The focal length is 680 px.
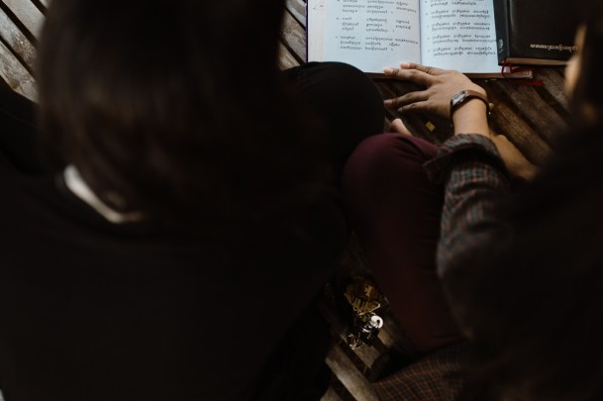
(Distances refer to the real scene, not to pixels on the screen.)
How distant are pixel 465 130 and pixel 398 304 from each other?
34 centimetres

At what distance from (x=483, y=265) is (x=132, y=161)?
0.40 m

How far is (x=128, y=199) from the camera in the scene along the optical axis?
72 cm

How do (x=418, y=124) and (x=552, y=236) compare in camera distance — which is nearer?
(x=552, y=236)

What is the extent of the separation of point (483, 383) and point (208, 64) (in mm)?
499

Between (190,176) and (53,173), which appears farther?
(53,173)

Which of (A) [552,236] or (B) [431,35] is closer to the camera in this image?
(A) [552,236]

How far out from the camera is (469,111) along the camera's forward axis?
1.23 metres

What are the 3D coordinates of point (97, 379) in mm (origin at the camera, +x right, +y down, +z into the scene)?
(-234, 207, 844)

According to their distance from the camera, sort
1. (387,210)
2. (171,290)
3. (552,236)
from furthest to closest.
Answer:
(387,210) → (171,290) → (552,236)

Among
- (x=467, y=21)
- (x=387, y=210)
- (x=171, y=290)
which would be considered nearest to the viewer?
(x=171, y=290)

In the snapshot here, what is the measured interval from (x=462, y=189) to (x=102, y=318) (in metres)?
0.51

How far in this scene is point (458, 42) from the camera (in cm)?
134

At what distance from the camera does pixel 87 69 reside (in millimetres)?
661

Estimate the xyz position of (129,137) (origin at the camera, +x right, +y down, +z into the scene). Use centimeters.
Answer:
(-16, -6, 67)

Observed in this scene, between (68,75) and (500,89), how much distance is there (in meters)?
0.96

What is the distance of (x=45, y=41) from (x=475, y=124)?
0.76 metres

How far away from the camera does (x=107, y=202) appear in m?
0.76

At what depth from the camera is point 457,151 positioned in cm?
103

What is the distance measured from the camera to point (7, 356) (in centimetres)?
89

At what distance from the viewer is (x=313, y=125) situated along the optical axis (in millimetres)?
847

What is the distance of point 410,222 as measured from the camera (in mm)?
1087

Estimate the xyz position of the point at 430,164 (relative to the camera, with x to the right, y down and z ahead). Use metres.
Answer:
(0.20, -0.06, 1.06)
